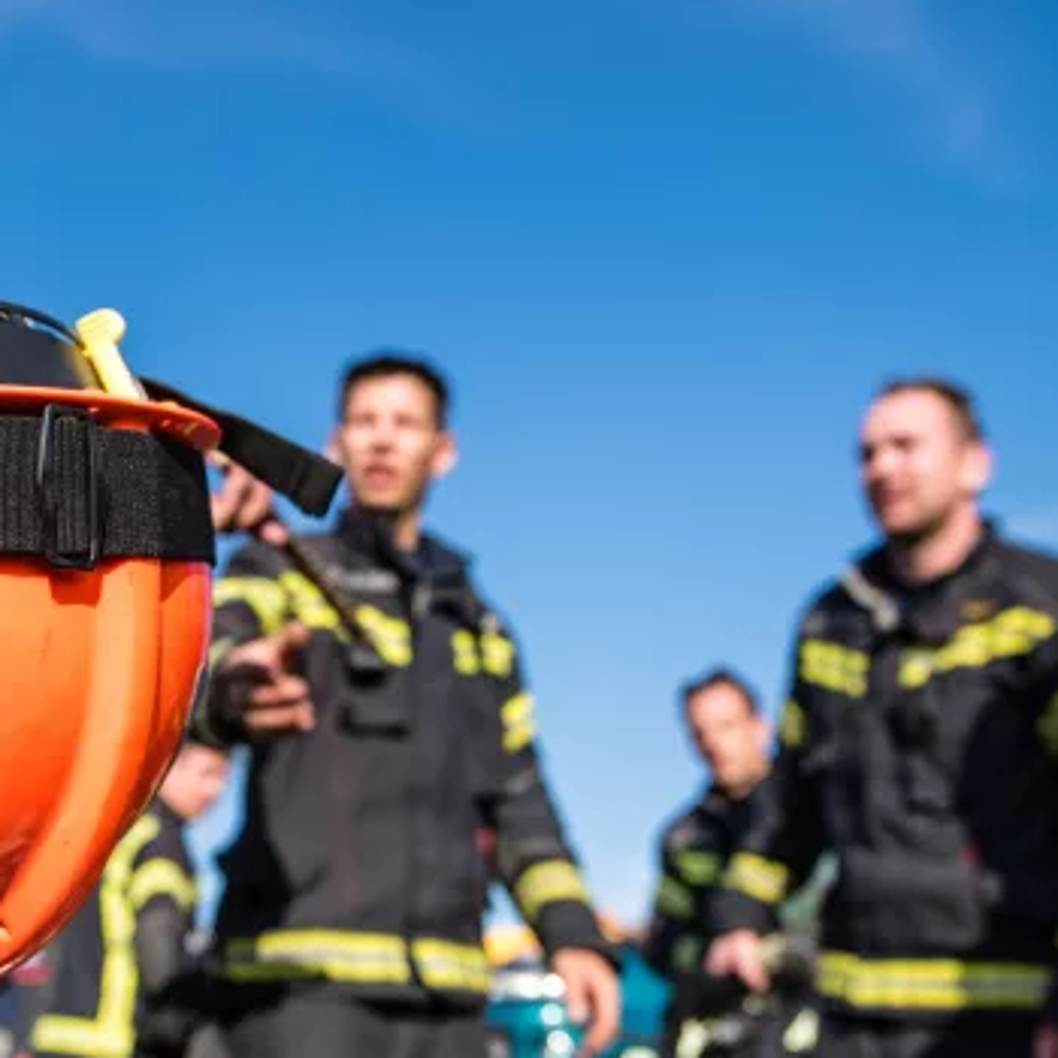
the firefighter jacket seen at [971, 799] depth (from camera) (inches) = 129
